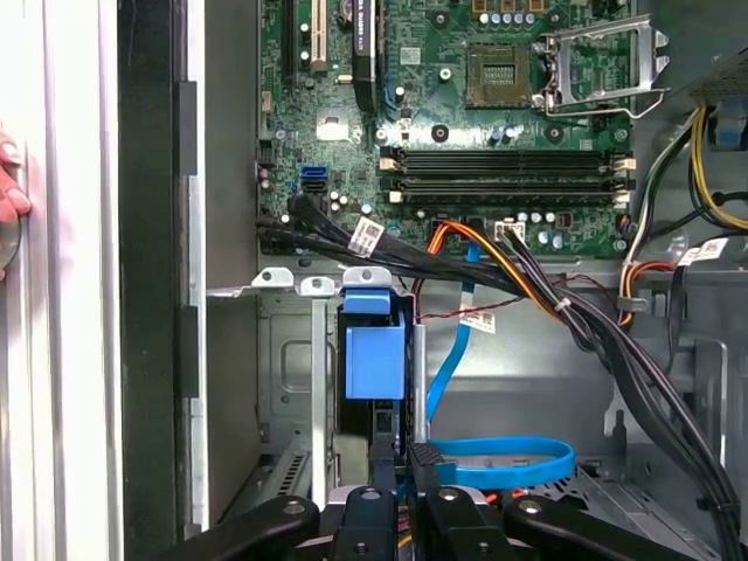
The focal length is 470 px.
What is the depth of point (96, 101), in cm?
33.0
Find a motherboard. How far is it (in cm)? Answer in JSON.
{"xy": [406, 116], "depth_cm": 30.5}
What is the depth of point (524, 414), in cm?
32.6
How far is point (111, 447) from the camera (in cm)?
33.4
